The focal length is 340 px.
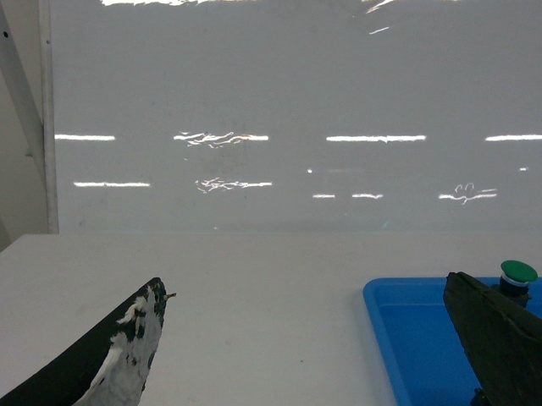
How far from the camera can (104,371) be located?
0.070 metres

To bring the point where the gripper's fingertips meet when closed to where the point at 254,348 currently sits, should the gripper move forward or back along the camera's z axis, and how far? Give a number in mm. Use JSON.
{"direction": "forward", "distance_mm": 309}

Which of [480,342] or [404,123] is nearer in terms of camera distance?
[480,342]

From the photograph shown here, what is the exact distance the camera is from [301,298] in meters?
0.482

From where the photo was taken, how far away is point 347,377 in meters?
0.371

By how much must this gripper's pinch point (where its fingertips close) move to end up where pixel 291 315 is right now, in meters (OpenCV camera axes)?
(0.008, 0.116, 0.354)

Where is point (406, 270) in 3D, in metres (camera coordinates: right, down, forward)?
(0.200, 0.093, 0.536)

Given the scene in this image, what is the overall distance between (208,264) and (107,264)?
0.546 feet

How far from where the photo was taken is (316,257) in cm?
56.8

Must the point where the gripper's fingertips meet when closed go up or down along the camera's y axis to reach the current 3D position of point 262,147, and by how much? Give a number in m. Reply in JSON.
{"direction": "up", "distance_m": 0.139}

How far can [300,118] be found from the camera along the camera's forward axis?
614 mm

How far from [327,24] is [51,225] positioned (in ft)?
2.066

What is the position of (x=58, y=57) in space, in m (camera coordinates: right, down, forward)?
(-0.391, -0.274, 0.604)

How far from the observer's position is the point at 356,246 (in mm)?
596

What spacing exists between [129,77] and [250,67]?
21.7 centimetres

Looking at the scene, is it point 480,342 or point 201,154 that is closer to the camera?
point 480,342

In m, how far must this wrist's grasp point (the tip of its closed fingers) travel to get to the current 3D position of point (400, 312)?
0.399

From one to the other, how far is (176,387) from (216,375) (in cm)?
4.3

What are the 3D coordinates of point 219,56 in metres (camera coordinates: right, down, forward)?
(-0.103, -0.272, 0.596)

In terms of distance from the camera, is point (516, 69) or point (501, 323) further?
point (516, 69)

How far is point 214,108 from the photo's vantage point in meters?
0.613

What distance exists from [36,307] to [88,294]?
6.5 cm

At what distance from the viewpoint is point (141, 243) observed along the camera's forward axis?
60.7cm

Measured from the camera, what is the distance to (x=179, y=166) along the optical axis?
629 millimetres
